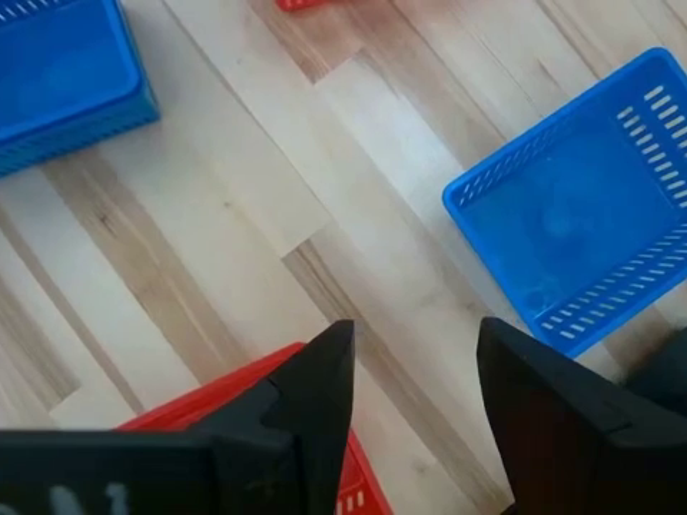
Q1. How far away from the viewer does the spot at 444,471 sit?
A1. Roughly 297 millimetres

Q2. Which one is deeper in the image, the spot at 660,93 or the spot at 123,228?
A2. The spot at 123,228

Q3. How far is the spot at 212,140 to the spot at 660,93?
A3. Roughly 279 millimetres

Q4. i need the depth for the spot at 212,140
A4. Roughly 317 millimetres

